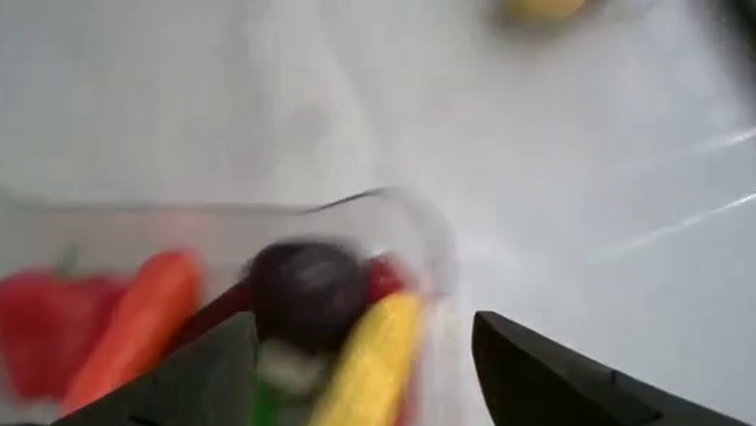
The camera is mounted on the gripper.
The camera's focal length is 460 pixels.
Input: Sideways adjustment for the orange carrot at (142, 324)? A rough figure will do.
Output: Left by 0.10 metres.
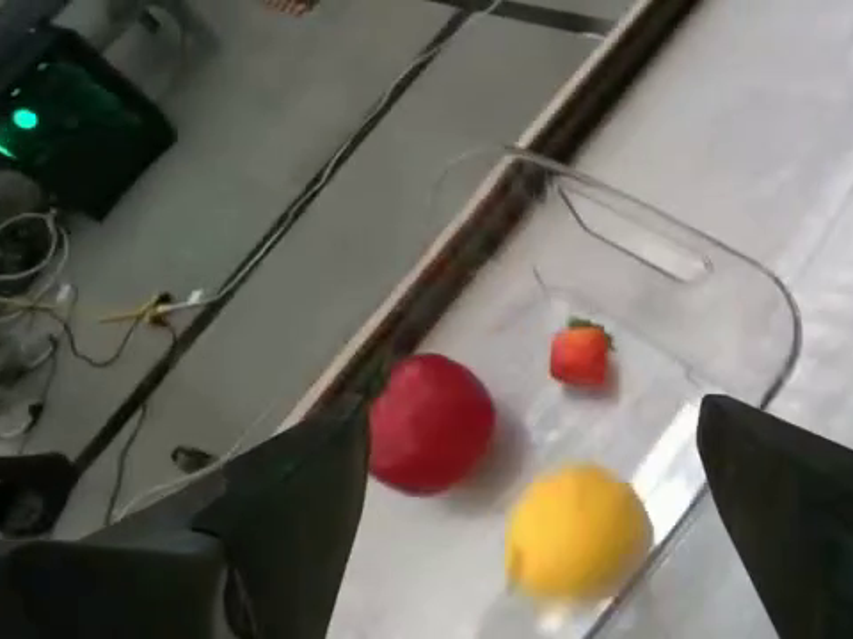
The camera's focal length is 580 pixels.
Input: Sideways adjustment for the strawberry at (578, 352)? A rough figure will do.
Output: Right by 0.04 metres.
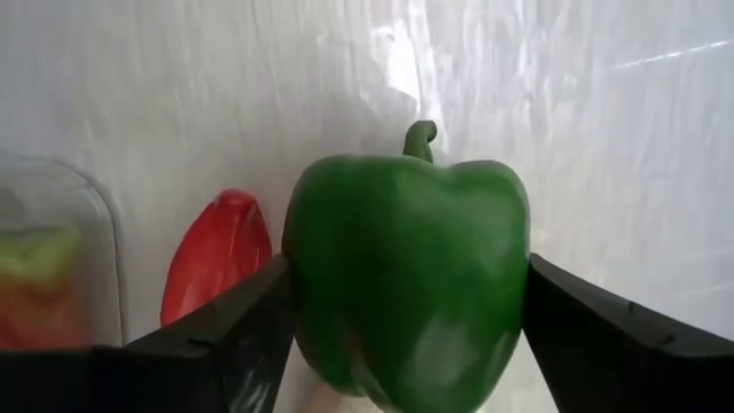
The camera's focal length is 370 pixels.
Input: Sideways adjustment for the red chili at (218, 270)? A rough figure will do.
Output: Left by 0.06 metres.
